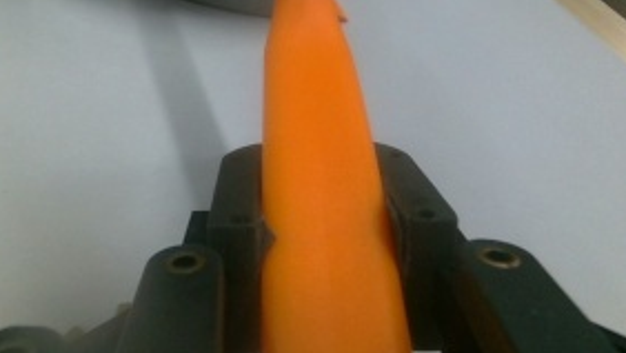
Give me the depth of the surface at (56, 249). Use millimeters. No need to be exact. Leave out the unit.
135

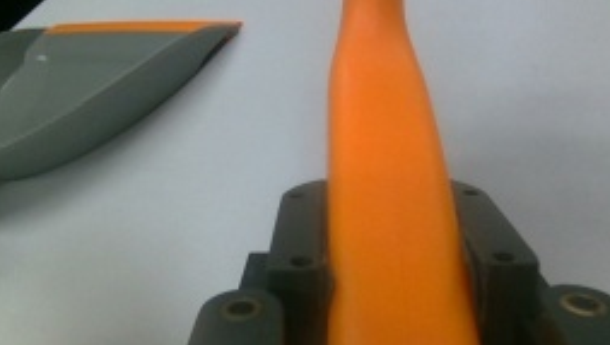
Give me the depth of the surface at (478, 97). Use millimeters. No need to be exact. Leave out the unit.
189

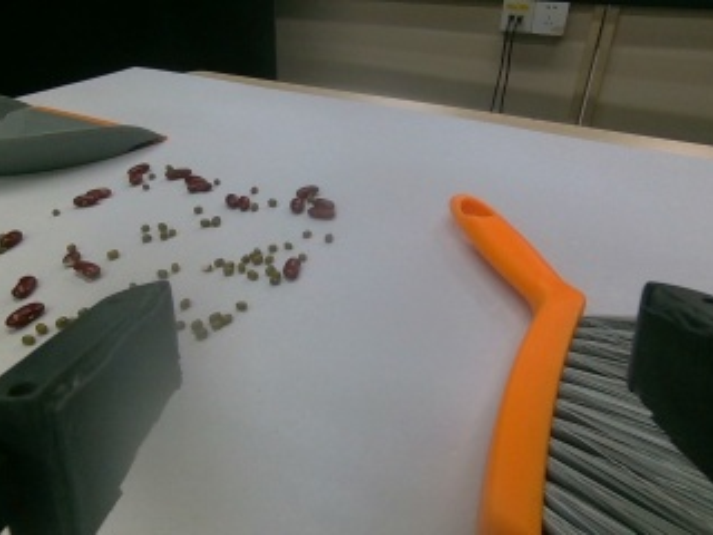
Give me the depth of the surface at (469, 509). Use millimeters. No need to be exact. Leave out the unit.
141

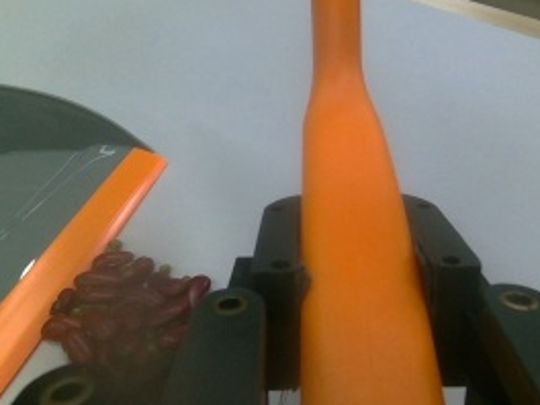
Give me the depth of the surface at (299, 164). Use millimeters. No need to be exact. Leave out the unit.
213

